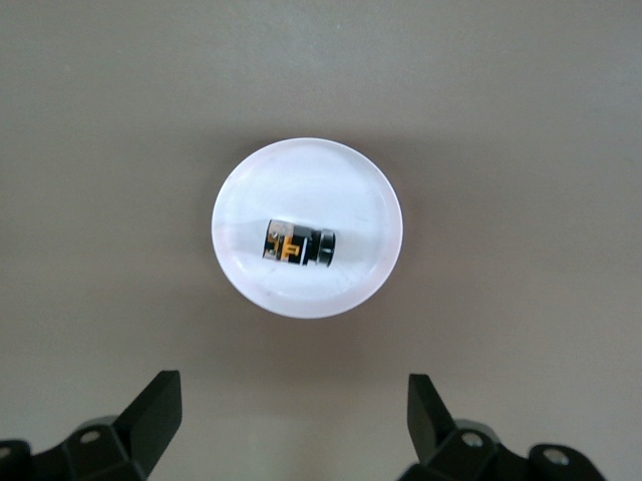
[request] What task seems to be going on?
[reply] Possibly picking up or placing a small item.
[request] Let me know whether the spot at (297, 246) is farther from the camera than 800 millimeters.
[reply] No
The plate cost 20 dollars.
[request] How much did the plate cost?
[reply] The plate cost 20 dollars.
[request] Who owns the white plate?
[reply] Can't tell from the photo.
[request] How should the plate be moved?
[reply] Keep it level and grip the rim.
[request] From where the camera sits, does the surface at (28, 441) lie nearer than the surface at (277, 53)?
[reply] No
